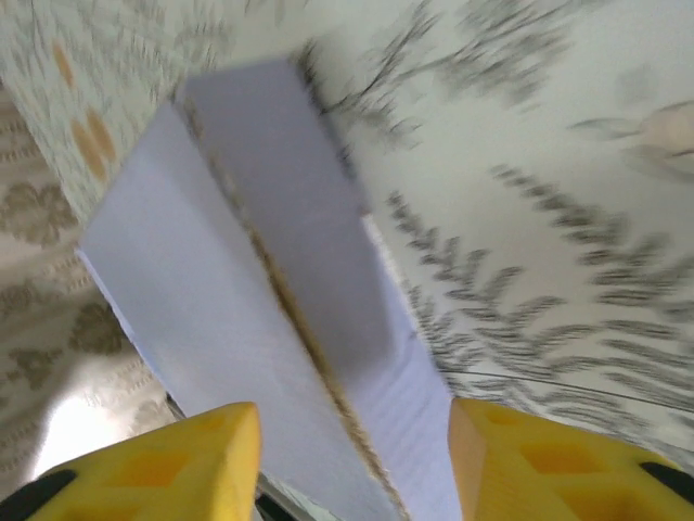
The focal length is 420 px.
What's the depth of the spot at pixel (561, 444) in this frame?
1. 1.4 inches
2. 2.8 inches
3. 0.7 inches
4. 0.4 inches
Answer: 2.
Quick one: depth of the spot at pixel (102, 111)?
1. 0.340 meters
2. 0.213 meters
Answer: 2.
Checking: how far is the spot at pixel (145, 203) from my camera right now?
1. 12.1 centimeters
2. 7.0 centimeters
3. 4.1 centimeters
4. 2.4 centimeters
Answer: 1.
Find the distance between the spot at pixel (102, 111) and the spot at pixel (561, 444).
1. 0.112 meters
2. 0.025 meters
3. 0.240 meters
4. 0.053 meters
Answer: 3.
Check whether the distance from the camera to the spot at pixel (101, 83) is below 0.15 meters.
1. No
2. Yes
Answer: 1.
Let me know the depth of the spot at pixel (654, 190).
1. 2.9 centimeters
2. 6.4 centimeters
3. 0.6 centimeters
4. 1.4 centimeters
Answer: 2.
